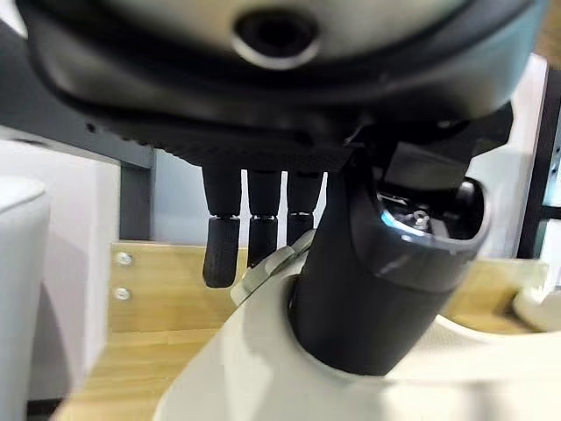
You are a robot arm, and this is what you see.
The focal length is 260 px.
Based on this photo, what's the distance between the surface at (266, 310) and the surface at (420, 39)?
8.6 cm
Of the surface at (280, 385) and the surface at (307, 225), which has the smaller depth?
the surface at (280, 385)
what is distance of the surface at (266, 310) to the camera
9.5 cm
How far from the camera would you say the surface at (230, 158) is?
7.6 cm
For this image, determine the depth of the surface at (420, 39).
4.2 cm
